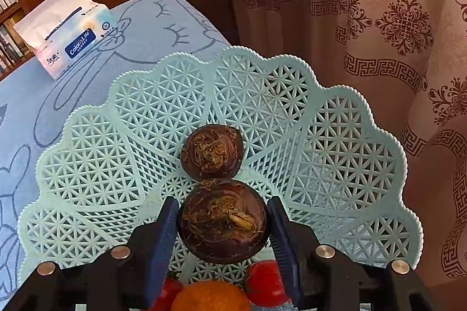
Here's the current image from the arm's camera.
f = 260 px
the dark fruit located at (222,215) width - 3.8 centimeters
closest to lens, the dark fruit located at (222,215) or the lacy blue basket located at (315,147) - the dark fruit
